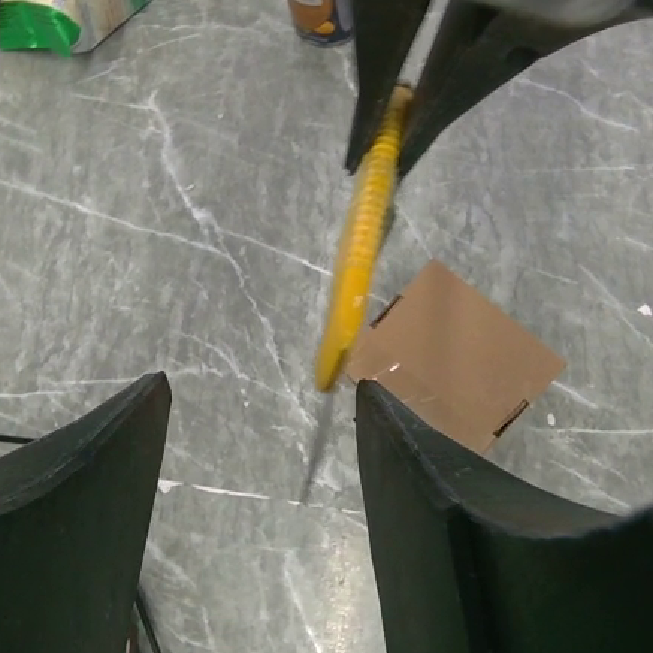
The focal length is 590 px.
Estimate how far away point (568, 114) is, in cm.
47.7
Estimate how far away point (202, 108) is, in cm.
55.6
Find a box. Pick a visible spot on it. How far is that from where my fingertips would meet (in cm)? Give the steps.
Where the fingertips would meet: at (260, 393), depth: about 14.9 cm
Box: at (459, 363), depth: about 38.0 cm
Forward = object depth - fingertip depth = 38.0 - 14.9 = 23.1 cm
Right of the fingertips: about 12.0 cm
Down from the fingertips: about 0.9 cm
Distance = sqrt(forward^2 + right^2 + down^2) = sqrt(23.1^2 + 12.0^2 + 0.9^2) = 26.0 cm
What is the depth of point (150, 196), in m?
0.541
